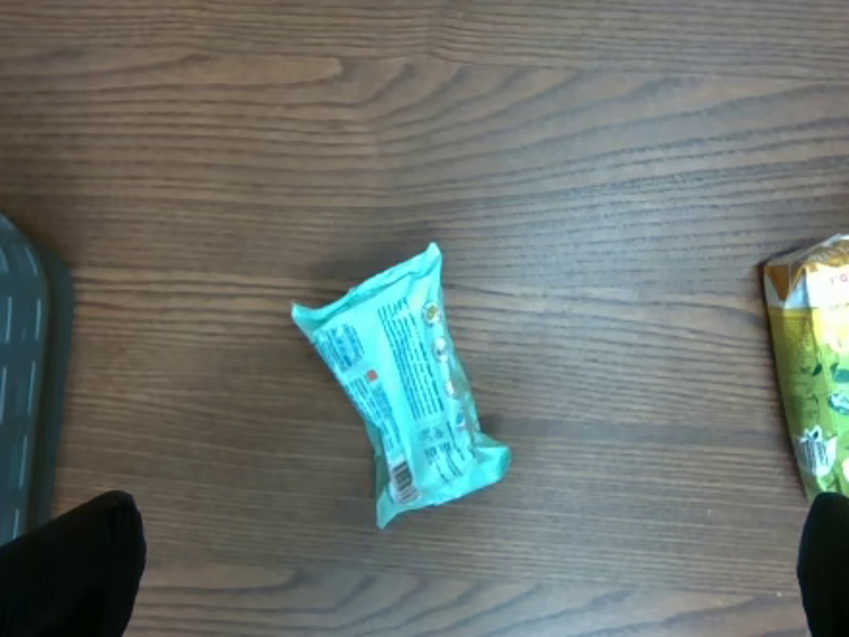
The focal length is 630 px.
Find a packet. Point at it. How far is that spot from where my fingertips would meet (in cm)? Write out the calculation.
Where the fingertips would meet: at (454, 529), depth ≈ 9.5 cm
Packet: at (377, 334), depth ≈ 31.5 cm
Ahead = object depth - fingertip depth = 31.5 - 9.5 = 22.0 cm
Right of the fingertips ≈ -4.1 cm
Down from the fingertips ≈ -2.0 cm
Total distance = sqrt(ahead^2 + right^2 + down^2) = sqrt(22.0^2 + (-4.1)^2 + (-2.0)^2) = 22.5 cm
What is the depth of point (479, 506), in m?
0.345
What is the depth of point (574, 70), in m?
0.344
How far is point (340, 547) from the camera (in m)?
0.346
